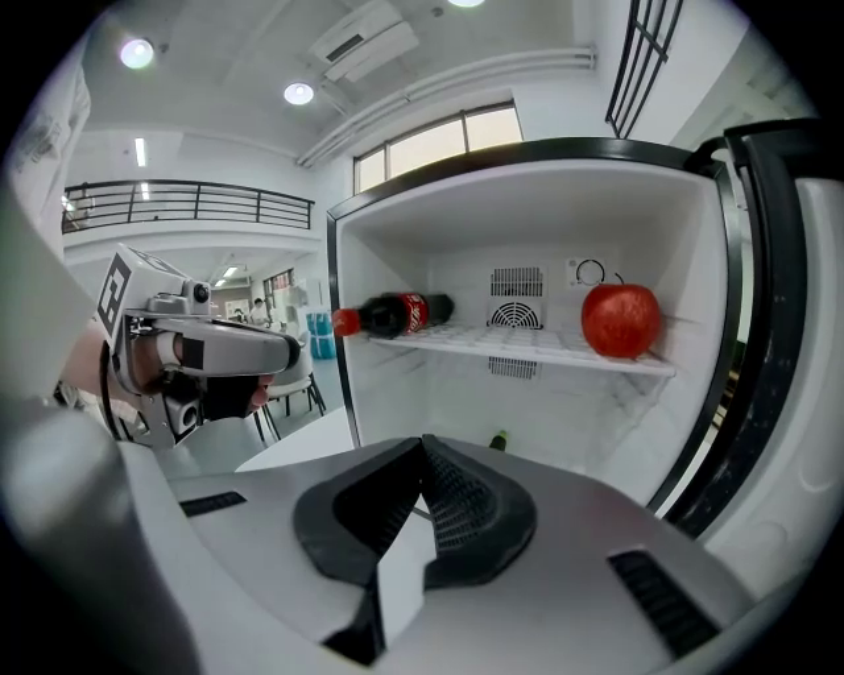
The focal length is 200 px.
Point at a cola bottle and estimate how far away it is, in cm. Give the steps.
Position in the image: (391, 317)
Edge pixels: (394, 293), (394, 338)
Apparent size = 338 − 293 = 45 px
Physical size ≈ 5.7 cm
Distance = focal length × physical size / apparent size = 200 × 5.7 / 45 = 25.3 cm
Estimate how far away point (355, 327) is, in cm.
20.1
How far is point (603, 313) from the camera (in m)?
0.144
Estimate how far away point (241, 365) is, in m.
0.098
